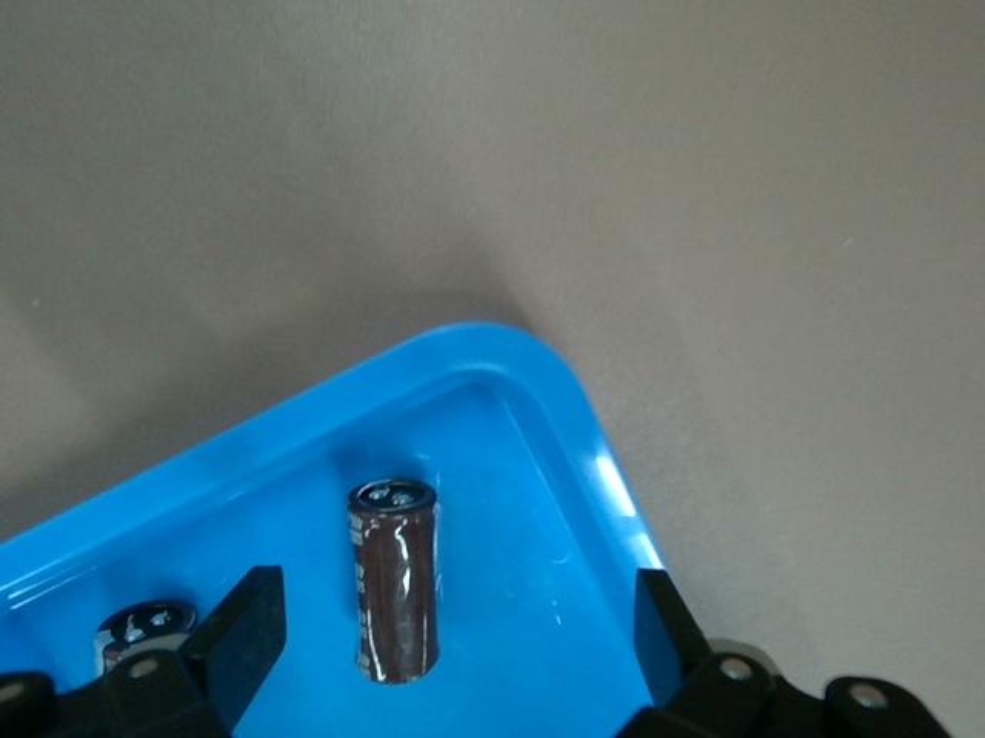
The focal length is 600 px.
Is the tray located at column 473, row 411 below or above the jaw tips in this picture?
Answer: above
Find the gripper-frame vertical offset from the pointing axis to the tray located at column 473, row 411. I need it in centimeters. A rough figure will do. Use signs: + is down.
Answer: -5
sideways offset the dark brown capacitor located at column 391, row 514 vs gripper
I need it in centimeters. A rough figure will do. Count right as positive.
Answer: -2
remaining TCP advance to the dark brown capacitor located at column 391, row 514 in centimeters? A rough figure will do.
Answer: 2
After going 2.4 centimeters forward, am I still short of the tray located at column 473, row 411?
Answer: yes
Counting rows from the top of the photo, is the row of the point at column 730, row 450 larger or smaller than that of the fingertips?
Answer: smaller
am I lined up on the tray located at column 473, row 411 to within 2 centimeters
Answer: no
